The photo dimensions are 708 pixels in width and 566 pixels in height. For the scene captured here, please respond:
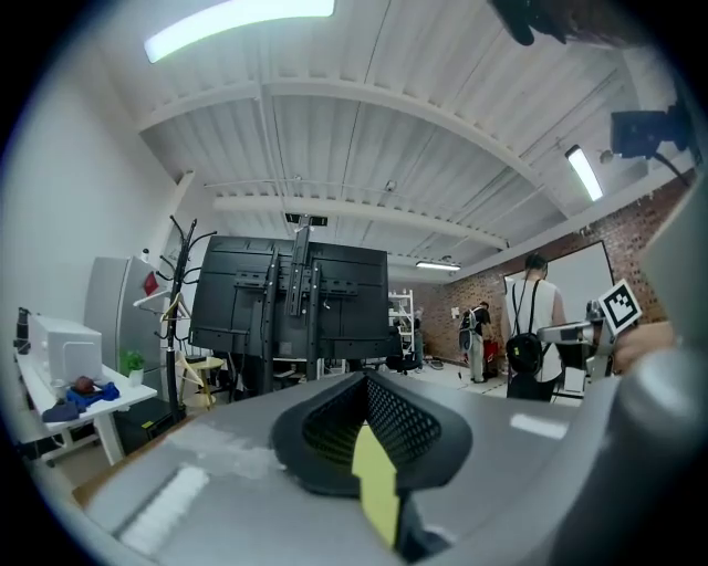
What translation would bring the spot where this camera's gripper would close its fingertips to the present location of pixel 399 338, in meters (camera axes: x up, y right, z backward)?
(-0.972, 0.852, -3.033)

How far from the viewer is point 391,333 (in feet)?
10.314

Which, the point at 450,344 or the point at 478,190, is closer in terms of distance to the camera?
the point at 478,190

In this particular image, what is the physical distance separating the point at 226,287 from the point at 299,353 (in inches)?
22.02

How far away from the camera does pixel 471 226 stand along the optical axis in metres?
2.540

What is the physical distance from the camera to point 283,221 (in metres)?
2.747

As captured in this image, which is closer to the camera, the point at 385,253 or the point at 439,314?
the point at 385,253

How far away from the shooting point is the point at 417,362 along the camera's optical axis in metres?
2.833

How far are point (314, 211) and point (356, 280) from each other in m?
1.704

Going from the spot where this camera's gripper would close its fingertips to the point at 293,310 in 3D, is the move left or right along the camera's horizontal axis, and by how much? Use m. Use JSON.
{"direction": "left", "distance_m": 0.315}

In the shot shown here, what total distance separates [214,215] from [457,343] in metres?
5.956

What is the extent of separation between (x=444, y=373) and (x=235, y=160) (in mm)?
5283

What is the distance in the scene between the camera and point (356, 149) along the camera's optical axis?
146.1 centimetres

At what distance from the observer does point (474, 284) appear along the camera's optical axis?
12.033 feet

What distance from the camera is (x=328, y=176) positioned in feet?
5.977

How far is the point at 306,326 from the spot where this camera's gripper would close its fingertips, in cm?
78.8

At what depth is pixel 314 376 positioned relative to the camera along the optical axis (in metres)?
0.711

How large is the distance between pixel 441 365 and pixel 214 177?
19.411ft

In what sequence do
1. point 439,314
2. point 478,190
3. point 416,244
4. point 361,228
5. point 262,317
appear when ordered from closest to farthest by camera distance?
point 262,317 < point 478,190 < point 361,228 < point 416,244 < point 439,314

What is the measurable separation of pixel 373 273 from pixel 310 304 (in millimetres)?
451

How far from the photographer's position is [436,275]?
435.5cm

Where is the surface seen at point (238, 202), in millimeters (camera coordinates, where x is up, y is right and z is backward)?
(1233, -1723, -2010)

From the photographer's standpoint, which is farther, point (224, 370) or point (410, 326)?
point (410, 326)

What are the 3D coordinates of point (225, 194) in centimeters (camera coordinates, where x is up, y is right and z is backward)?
(139.8, -196.6, -195.0)

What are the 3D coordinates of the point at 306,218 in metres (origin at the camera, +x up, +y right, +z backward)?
(0.402, -0.287, -0.920)

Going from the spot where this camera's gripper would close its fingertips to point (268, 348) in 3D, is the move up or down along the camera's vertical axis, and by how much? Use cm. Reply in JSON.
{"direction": "down", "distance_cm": 22.9}

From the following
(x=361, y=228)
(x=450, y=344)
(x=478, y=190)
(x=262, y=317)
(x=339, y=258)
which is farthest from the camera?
(x=450, y=344)
